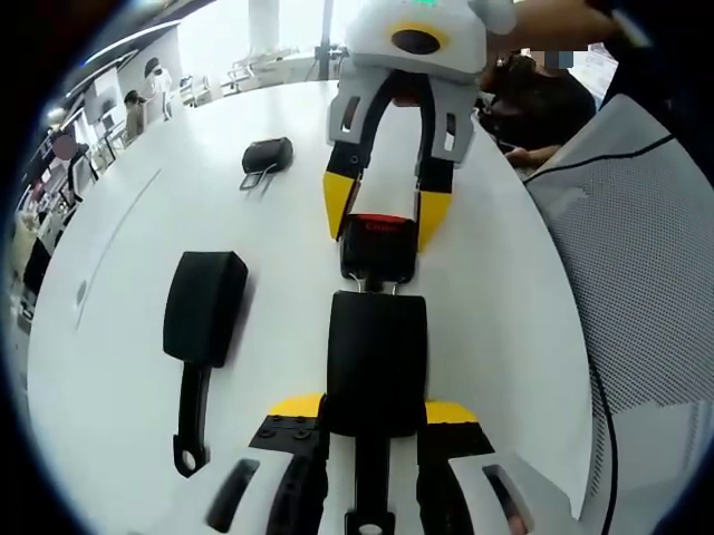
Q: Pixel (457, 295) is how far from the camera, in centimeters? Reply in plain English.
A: Measured from the camera, pixel (457, 295) is 15.5 cm away.
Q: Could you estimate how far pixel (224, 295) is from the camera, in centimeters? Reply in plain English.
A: Pixel (224, 295) is at a depth of 12.2 cm.
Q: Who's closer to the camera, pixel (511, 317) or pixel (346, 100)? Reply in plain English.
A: Pixel (511, 317) and pixel (346, 100) differ in depth, and the closer of them is pixel (346, 100).
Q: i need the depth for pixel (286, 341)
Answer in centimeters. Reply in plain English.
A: The distance from the camera to pixel (286, 341) is 13.3 cm.
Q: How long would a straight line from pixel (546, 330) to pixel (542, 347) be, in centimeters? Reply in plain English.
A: The distance from pixel (546, 330) to pixel (542, 347) is 1.5 cm.
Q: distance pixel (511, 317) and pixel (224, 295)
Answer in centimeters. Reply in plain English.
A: The 3D distance between pixel (511, 317) and pixel (224, 295) comes to 19.2 cm.
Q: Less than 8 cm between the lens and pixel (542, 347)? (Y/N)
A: N
